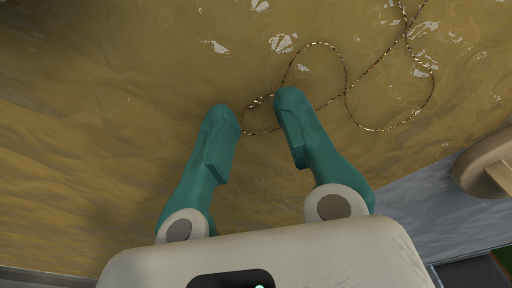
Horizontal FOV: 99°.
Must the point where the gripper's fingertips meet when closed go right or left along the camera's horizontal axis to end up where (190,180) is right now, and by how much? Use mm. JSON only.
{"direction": "left", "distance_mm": 27}

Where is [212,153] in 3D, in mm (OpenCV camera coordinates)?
(-19, 4, 97)

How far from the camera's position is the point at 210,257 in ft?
0.158

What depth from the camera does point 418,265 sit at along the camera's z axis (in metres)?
0.038

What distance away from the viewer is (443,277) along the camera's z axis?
130.4cm

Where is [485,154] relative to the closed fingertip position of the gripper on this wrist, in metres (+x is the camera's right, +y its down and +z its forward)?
(0.157, 0.024, 0.028)

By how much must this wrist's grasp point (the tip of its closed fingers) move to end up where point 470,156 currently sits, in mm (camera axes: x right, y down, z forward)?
(153, 26, 35)

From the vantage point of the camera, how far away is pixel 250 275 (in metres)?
0.043

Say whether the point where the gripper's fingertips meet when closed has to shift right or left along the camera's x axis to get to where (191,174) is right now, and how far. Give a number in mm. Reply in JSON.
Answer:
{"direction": "left", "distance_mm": 27}

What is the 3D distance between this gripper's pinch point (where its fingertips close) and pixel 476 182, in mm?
185

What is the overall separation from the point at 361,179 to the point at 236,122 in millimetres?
70

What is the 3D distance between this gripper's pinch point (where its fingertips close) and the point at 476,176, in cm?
17.7

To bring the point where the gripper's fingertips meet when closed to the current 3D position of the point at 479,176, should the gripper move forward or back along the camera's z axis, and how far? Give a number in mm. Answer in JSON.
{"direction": "forward", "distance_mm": 44}

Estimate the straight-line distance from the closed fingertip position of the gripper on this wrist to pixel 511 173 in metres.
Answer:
0.174

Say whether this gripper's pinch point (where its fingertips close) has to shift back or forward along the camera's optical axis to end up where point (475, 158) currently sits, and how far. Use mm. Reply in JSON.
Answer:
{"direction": "forward", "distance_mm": 32}

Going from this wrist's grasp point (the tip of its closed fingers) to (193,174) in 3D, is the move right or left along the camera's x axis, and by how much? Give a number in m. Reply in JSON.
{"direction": "left", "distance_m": 0.026}

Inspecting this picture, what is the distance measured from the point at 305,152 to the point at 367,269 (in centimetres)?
5.1

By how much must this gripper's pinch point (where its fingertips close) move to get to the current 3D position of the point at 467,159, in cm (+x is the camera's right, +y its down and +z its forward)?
(15.3, 2.8, 3.7)

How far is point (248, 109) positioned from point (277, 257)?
0.314 ft

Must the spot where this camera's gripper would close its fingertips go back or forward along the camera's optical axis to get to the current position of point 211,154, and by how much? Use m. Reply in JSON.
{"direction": "back", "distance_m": 0.026}
